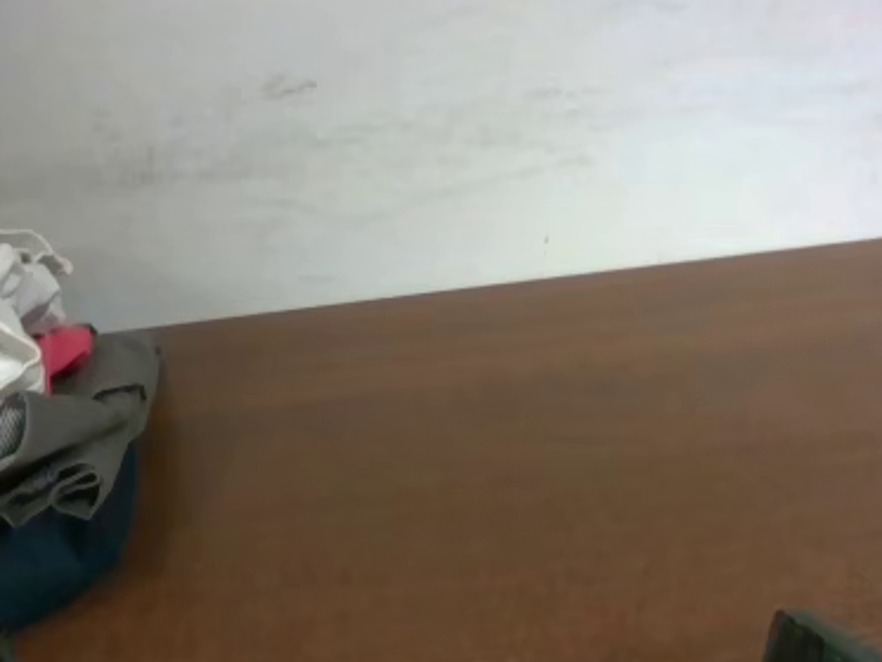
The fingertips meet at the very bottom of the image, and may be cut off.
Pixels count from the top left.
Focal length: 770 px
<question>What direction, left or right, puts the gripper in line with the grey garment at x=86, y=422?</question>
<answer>Left, judging by the image.</answer>
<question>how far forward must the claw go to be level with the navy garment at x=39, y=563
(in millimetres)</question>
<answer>187 mm from the fingertips.</answer>
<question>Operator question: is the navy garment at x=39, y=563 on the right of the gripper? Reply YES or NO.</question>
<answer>NO</answer>
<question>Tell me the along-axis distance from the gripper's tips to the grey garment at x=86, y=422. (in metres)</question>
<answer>0.241 m in the pointing direction.</answer>
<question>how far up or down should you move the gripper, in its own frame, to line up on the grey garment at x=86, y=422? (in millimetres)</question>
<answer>Move 100 mm down.</answer>
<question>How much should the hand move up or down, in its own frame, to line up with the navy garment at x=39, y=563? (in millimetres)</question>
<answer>You'd move 139 mm down.</answer>
